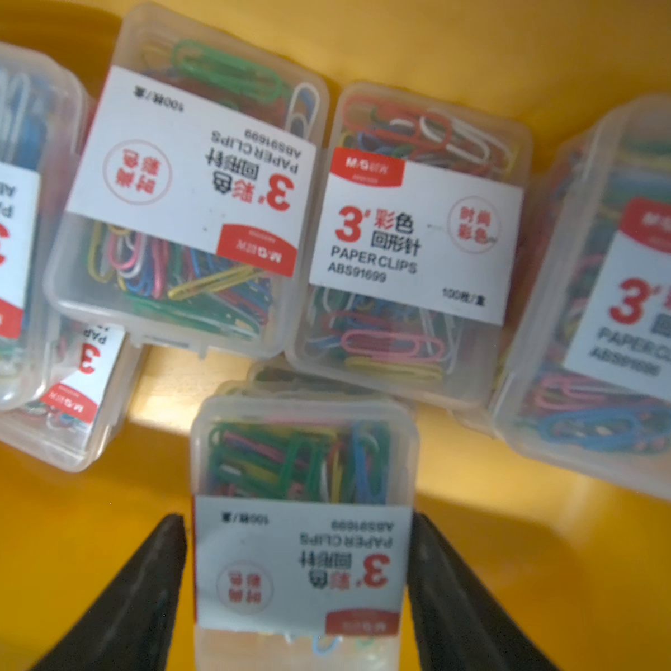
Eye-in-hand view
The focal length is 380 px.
the tilted box at (178, 290) width: 48 mm
the white label at (414, 243)–the lone box at (303, 466) distance: 54 mm
the tilted box at (178, 290) max extent: 70 mm
the white label at (414, 243) distance to camera: 90 mm
